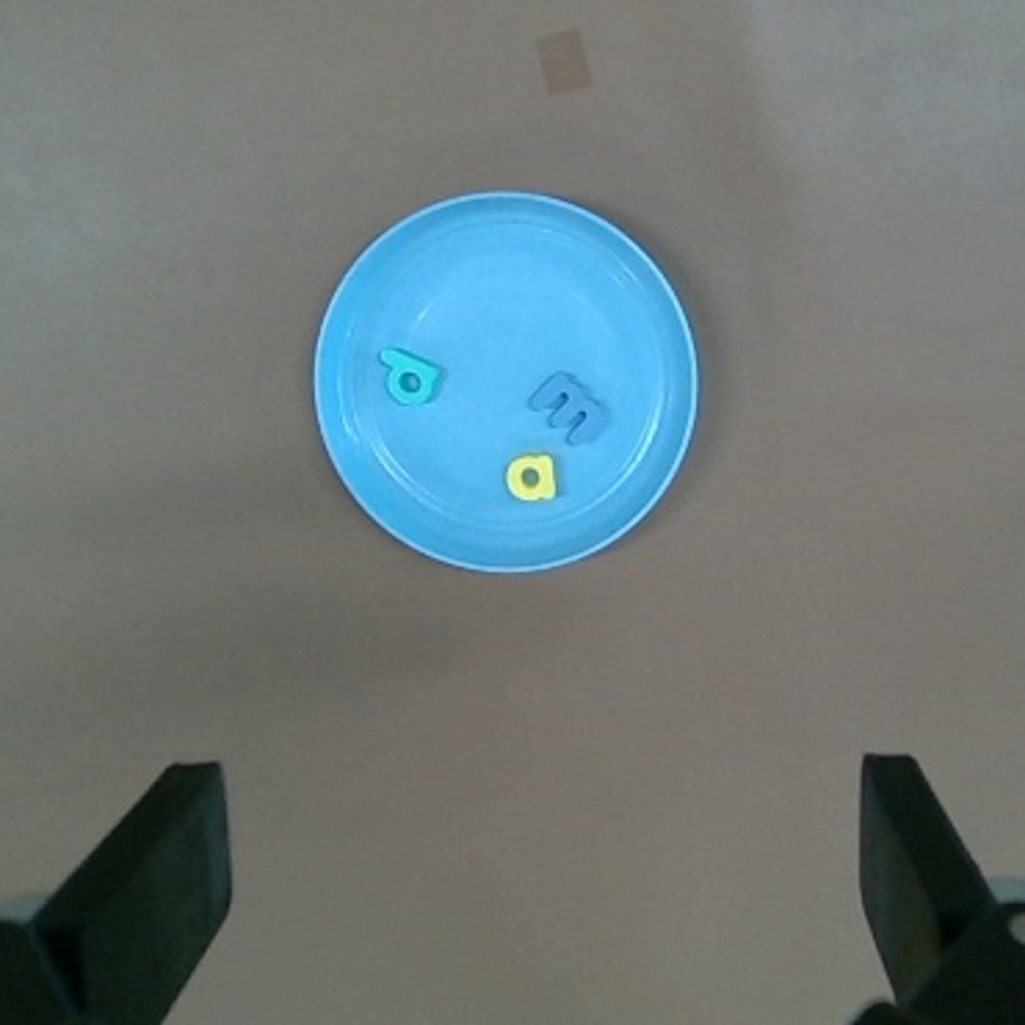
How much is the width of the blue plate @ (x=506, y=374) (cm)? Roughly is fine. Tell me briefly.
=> Roughly 20 cm.
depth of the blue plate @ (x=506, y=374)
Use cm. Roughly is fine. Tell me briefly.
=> Roughly 57 cm from the viewpoint.
